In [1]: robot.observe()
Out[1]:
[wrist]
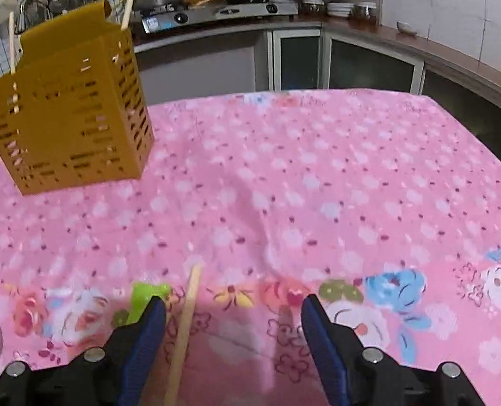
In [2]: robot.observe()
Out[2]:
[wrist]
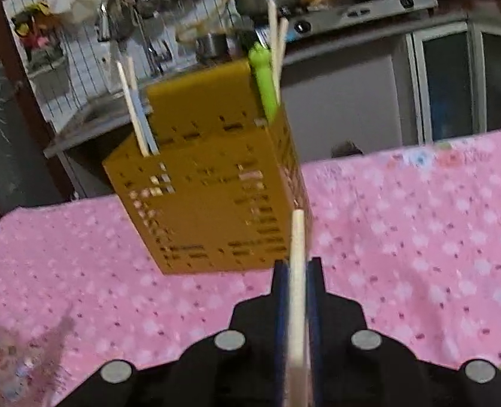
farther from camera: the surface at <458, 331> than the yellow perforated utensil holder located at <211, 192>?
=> no
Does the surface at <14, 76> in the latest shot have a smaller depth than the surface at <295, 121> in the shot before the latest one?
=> no
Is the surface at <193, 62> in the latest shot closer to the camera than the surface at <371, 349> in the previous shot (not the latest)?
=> no
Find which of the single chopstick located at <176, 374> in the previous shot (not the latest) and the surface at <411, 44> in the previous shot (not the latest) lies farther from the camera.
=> the surface at <411, 44> in the previous shot (not the latest)
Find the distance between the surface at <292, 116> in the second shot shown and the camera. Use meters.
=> 1.174 metres
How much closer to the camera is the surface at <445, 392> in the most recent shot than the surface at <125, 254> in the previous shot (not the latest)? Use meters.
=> 0.112 metres
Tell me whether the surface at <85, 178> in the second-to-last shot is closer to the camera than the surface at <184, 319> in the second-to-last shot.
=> no
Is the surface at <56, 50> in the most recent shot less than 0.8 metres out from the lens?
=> no
